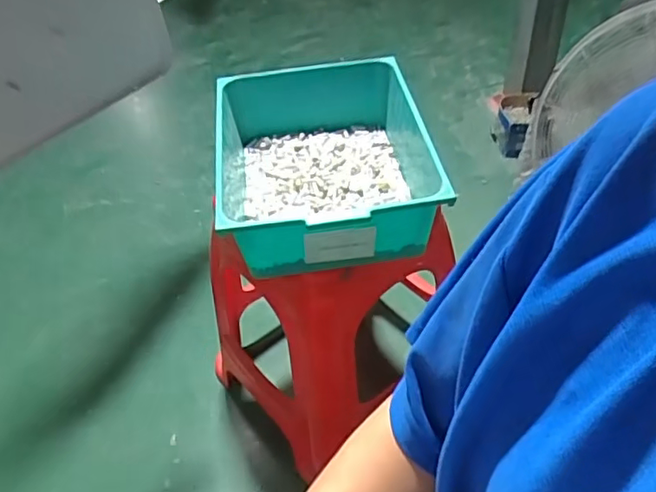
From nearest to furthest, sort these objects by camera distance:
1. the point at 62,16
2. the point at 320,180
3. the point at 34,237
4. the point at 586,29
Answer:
the point at 62,16 → the point at 320,180 → the point at 34,237 → the point at 586,29

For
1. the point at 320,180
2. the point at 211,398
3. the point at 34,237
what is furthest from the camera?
the point at 34,237

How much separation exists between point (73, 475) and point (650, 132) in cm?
109.8

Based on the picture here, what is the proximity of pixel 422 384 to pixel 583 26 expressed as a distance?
2.186m

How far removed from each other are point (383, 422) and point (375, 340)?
82.0 centimetres

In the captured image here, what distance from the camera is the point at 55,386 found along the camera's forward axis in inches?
45.32

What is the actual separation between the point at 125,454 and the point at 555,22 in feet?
5.497

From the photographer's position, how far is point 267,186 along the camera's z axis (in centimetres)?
86.5

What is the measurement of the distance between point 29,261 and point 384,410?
1.199 m

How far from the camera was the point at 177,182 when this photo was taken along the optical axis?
5.027ft

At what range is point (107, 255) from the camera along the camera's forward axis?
1.452m

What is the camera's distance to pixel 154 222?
1523mm

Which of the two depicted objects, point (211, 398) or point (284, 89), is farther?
point (211, 398)

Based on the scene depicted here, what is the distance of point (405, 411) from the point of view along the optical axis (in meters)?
0.399

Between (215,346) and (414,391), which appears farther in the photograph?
(215,346)

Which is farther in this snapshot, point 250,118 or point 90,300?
point 90,300

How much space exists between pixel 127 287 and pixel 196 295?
0.151m

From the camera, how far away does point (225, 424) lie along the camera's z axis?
3.801 feet

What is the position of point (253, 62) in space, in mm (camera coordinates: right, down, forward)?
(-256, -630, 2031)

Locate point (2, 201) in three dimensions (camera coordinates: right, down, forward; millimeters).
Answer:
(-834, -114, 1516)

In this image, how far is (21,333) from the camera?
4.015 feet

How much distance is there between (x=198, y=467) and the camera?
1076mm

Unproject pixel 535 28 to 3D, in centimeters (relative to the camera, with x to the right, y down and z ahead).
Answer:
(62.6, -65.6, 177.2)
